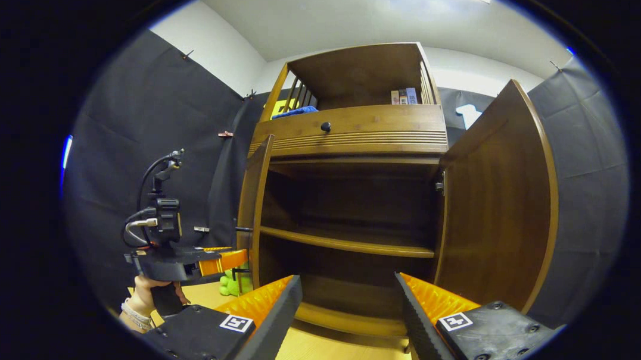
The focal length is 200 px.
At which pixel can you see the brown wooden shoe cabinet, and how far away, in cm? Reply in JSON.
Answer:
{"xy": [350, 144], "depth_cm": 44.3}

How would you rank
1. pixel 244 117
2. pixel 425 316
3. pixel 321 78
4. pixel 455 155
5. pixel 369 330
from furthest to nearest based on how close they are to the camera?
pixel 244 117 > pixel 321 78 > pixel 369 330 > pixel 455 155 > pixel 425 316

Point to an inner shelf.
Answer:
[350,243]

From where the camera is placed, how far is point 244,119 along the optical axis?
1.265 m

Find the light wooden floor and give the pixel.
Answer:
(333, 359)

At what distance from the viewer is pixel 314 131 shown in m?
0.503

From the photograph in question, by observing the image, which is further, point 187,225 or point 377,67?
point 187,225

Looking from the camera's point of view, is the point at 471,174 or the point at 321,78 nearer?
the point at 471,174

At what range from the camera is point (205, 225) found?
98.6 centimetres

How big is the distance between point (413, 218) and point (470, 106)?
2.885ft

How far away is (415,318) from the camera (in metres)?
0.068

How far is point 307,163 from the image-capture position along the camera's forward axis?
0.508 metres

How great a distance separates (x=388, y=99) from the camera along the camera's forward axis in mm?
854

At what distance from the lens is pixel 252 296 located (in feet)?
0.330

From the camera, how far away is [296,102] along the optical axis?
36.17 inches

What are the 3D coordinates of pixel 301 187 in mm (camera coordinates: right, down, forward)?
(-92, 38, 896)

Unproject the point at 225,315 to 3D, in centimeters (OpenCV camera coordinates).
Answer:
(-5.3, 7.6, 6.5)

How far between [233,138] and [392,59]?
1092 mm

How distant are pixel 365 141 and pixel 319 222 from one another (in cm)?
52.7

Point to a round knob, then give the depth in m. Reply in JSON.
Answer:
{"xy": [325, 126], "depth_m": 0.469}

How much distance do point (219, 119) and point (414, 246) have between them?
1364mm
